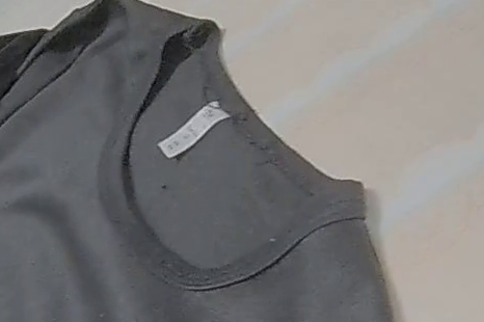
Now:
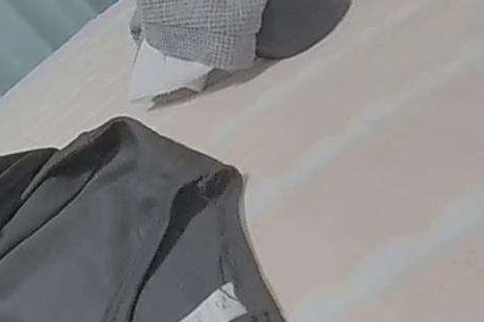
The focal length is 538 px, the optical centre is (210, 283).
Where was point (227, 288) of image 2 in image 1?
[212, 104]
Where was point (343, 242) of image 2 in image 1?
[305, 62]
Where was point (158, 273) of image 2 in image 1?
[152, 105]
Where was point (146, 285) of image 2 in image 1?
[142, 114]
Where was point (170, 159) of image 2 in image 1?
[158, 20]
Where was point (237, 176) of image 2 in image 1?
[216, 28]
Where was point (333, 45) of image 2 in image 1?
out of view
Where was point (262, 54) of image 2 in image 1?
out of view
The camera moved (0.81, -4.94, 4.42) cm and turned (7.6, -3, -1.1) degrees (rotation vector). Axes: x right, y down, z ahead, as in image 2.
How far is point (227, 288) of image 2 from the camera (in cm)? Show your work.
Same point in image 1: (212, 104)
Lens distortion: small
With the camera's turn undone = (212, 104) rotated by (-7.6, 3, 1.1) degrees = (242, 180)
Disparity in y = 180 - 288 = -108 px
Pixels from centre = 180 - 283 = -103 px
Depth = (focal length * move down - pixels from centre * move ahead) / disparity = (538 * (-4.94) - (-103) * 4.42) / (-108) = (-2657.72 - (-455.26)) / (-108) = -2202.46 / (-108) = 20.4 cm
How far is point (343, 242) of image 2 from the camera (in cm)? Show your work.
Same point in image 1: (305, 62)
Lens distortion: too large to triangulate
Estimated depth: about 18.1 cm
